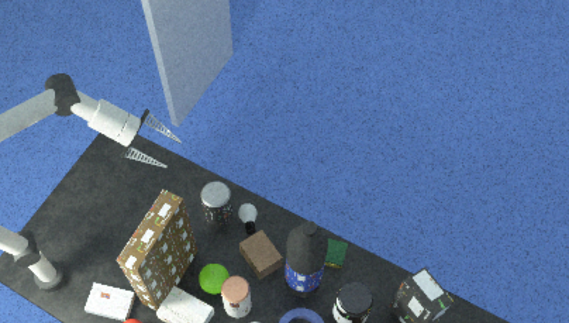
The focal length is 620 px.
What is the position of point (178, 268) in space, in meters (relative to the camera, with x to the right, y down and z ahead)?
(-0.259, 0.262, 1.464)

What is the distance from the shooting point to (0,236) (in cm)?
123.0

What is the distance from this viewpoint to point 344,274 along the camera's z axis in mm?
1535

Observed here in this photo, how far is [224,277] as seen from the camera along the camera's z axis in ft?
4.80

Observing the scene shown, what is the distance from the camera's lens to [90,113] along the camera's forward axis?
1.22 metres

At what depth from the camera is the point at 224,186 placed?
153.2cm

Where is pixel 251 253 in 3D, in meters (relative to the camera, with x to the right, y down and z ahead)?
(-0.082, 0.227, 1.501)

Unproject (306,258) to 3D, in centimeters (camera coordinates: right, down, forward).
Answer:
(4.4, 20.6, 129.8)

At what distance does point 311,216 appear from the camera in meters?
2.54

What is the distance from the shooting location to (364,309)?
1374 millimetres

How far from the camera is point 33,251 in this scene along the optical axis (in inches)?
51.73

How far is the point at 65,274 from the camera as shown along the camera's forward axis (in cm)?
150.6
